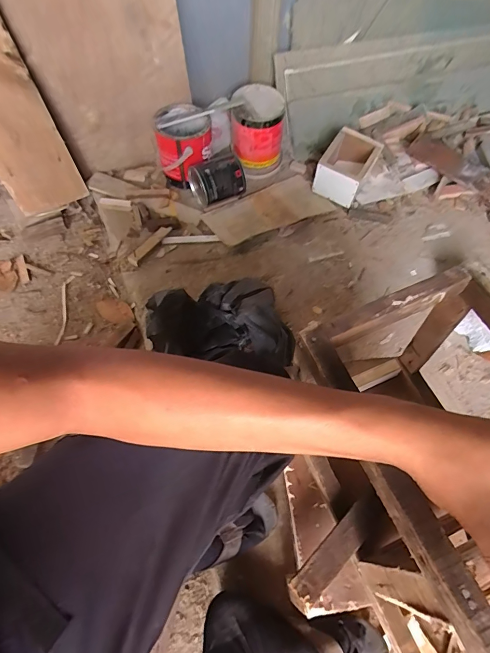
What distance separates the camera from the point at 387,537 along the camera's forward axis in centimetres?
46.2

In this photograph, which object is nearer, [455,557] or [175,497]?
[455,557]

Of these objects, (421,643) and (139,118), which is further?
(139,118)

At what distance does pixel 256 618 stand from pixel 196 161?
101.7 cm

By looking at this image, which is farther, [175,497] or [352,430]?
[175,497]

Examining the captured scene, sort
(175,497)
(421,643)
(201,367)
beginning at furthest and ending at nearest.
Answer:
(421,643) > (175,497) > (201,367)

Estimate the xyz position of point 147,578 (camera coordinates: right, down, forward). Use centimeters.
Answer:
(-8.5, 22.3, 33.1)

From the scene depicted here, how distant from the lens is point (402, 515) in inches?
10.66

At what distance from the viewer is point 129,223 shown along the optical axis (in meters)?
1.029

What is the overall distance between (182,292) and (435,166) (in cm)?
92.3

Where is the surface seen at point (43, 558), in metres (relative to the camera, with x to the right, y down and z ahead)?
(-0.189, 0.218, 0.357)

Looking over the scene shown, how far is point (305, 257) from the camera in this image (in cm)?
99.2

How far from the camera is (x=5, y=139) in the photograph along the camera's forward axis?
3.066 feet

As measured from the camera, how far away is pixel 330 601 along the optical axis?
17.47 inches

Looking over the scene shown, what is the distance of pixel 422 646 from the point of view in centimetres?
57.5

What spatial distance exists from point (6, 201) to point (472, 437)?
1.244 m

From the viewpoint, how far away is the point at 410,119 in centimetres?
121.9

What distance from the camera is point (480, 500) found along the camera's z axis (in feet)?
0.781

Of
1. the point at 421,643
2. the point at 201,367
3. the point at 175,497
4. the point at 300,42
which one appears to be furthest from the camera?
the point at 300,42

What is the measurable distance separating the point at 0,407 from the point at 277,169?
3.576ft

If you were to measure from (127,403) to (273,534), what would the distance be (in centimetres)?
52.1

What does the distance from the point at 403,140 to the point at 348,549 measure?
4.036ft

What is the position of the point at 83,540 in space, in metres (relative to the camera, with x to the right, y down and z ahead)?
(-0.150, 0.199, 0.353)
